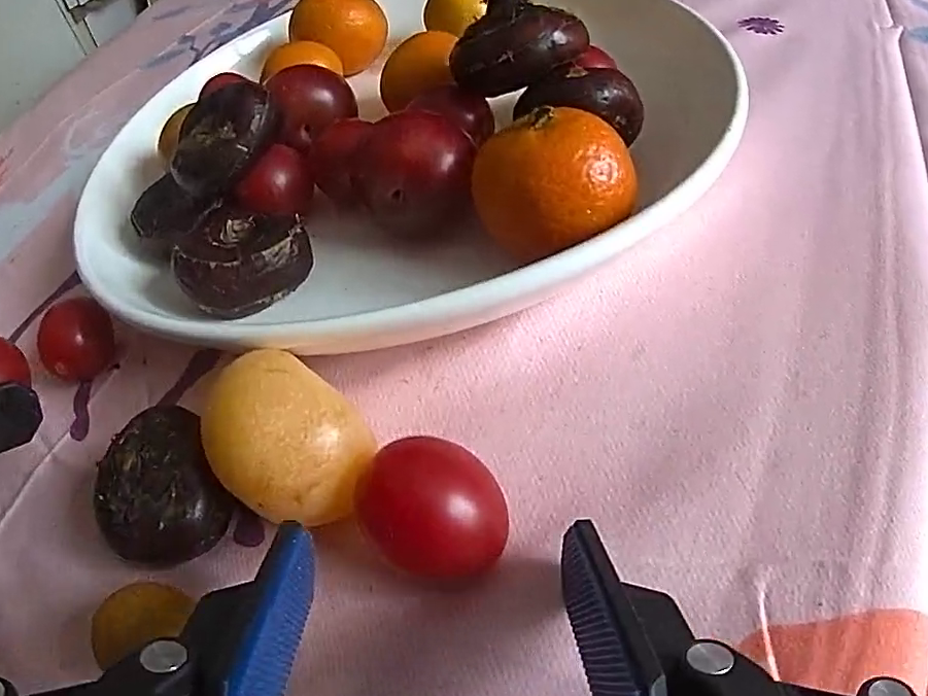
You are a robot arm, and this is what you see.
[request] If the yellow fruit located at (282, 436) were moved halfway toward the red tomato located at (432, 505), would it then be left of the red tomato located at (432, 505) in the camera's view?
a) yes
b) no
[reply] a)
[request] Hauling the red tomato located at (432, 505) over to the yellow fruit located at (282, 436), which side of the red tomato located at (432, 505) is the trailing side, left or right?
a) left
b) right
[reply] b)
